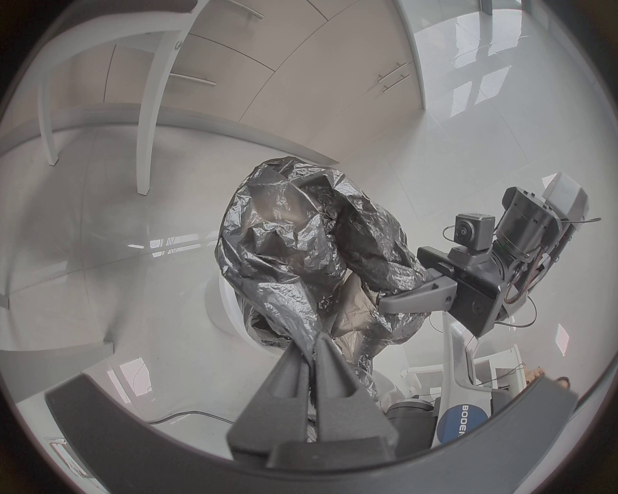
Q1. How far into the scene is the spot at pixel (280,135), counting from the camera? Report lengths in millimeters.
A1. I'd estimate 651 mm.

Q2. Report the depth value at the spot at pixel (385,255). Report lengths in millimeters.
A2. 113 mm.

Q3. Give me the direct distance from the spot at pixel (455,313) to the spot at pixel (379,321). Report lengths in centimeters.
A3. Best guess: 7.8 cm.

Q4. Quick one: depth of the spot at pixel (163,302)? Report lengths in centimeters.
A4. I'd estimate 27.5 cm.

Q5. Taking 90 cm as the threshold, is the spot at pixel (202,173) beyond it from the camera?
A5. No.

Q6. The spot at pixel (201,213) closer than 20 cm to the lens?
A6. No.

